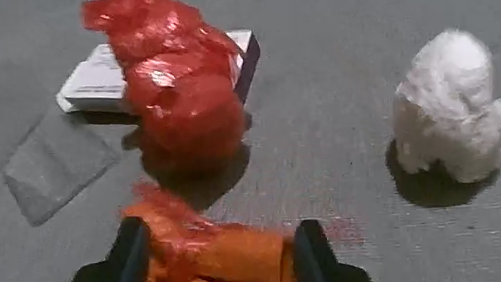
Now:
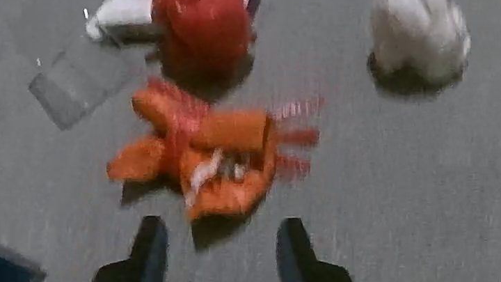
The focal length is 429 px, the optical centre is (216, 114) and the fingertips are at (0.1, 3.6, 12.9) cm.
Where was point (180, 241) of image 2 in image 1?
out of view
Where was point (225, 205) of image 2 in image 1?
out of view
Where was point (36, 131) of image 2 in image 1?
[5, 227]
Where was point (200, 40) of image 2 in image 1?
[183, 143]
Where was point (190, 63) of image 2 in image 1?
[174, 164]
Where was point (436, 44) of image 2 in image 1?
[476, 146]
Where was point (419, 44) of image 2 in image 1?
[456, 147]
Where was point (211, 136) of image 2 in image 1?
[219, 268]
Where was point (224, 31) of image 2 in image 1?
[211, 130]
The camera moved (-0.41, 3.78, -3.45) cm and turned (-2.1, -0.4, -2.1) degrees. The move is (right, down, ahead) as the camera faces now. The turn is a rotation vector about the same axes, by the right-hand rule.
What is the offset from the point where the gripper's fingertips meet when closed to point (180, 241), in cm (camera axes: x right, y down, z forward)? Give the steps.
Same point in image 1: out of view, so can't triangulate
Depth ≈ 17.1 cm
Right of the camera ≈ -1.5 cm
Down from the camera ≈ 5.2 cm
From the fingertips = (right, down, depth) - fingertips = (-1.5, 5.2, 17.1) - (0.1, 3.6, 12.9) = (-1.6, 1.6, 4.2) cm
Is that point where the fingertips would close? no
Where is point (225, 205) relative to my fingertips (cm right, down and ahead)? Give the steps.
Same point in image 1: out of view, so can't triangulate
Depth ≈ 15.9 cm
Right of the camera = (x - centre x) × depth / focal length = (225 - 216) × 15.9 / 429 = 0.3 cm
Down from the camera = (y - centre y) × depth / focal length = (205 - 114) × 15.9 / 429 = 3.4 cm
From the fingertips = (right, down, depth) - fingertips = (0.3, 3.4, 15.9) - (0.1, 3.6, 12.9) = (0.2, -0.2, 3.0) cm
Is that point where the fingertips would close? no
